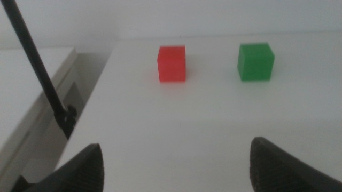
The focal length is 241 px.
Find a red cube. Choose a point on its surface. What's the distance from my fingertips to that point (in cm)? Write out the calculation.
Where the fingertips would meet: at (181, 155), depth ≈ 11.9 cm
Red cube: at (171, 63), depth ≈ 42.8 cm
Forward = object depth − fingertip depth = 42.8 − 11.9 = 30.9 cm
Right of the fingertips ≈ -0.8 cm
Down from the fingertips ≈ -8.8 cm
Distance = √(forward² + right² + down²) = √(30.9² + (-0.8)² + (-8.8)²) = 32.1 cm
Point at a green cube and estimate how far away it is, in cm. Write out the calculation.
Location: (256, 62)
Opposite edges: (255, 43), (255, 81)
Size in pixels = 81 − 43 = 38 px
Real size ≈ 7.1 cm
Distance from the camera = focal length × real size / size in pixels = 241 × 7.1 / 38 = 45.0 cm
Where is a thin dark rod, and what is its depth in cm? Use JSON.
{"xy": [40, 72], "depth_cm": 42.0}
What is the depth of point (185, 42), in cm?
59.6
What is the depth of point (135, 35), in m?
0.62
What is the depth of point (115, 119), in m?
0.40
